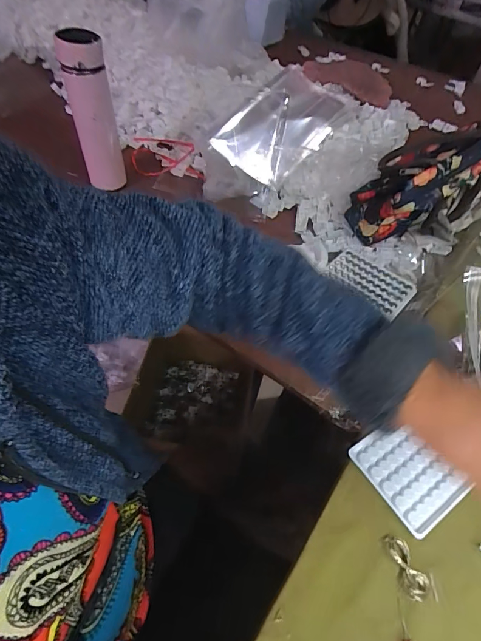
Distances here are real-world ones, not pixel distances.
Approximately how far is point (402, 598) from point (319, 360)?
0.719 feet

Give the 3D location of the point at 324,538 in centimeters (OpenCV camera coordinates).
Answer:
(7.5, 19.4, 33.4)

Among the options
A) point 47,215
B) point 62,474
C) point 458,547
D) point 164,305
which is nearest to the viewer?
point 47,215

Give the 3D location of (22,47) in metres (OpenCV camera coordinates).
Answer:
(-0.606, -0.760, 1.043)

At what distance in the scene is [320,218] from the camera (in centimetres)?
64.9

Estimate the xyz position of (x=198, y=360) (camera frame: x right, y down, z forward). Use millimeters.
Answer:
(-131, 127, 1178)

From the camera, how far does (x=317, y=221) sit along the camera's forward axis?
0.651m

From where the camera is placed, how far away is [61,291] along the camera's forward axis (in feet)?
0.757

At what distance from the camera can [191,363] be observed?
1.191 meters

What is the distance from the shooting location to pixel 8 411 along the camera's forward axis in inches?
7.89

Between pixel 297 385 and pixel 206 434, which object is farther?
pixel 206 434

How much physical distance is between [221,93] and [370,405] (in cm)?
75.7

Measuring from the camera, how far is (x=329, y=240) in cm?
62.6

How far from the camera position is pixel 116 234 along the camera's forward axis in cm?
26.8

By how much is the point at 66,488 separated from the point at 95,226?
182 millimetres

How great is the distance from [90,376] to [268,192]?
0.493 metres

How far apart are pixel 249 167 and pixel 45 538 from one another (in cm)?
64.3

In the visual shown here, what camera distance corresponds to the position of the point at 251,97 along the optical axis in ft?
2.484

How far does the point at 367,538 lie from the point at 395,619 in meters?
0.058

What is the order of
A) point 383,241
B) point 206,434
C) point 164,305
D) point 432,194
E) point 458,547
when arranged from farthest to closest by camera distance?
point 206,434 → point 383,241 → point 432,194 → point 458,547 → point 164,305

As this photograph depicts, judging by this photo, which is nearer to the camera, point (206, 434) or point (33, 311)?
point (33, 311)

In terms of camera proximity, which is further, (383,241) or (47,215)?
(383,241)

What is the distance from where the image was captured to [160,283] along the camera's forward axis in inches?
11.52
